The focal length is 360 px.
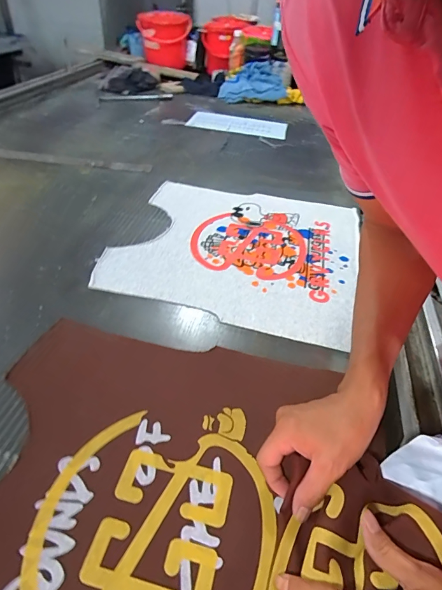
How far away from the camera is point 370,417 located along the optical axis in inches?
13.71

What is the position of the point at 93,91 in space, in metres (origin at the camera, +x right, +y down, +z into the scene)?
(-0.450, -0.720, 1.270)

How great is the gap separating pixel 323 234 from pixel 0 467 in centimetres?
64.4

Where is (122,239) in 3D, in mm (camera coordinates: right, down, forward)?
(-185, -104, 674)

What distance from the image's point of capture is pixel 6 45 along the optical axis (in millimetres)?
1769

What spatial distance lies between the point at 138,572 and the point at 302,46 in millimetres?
455

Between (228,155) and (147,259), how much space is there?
51.4cm

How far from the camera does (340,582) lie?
11.62 inches

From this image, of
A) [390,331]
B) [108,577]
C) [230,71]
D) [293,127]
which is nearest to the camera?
[108,577]

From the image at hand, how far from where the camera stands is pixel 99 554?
0.322 meters

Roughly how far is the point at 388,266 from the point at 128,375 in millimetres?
350

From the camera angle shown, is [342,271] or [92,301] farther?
[342,271]

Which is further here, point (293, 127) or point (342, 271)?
point (293, 127)

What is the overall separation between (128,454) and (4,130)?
3.404 ft

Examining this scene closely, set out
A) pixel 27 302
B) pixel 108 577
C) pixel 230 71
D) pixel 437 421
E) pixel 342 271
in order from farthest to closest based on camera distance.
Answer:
pixel 230 71, pixel 342 271, pixel 27 302, pixel 437 421, pixel 108 577

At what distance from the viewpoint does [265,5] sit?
167.7 cm

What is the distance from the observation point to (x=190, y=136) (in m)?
1.098

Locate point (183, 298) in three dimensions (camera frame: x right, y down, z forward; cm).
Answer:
(-5.9, 0.6, 57.0)

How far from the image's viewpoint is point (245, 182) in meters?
0.904

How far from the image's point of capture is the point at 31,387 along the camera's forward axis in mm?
438

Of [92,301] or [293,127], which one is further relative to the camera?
[293,127]

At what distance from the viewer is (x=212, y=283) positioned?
23.78 inches

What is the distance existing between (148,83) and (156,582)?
1.538 meters
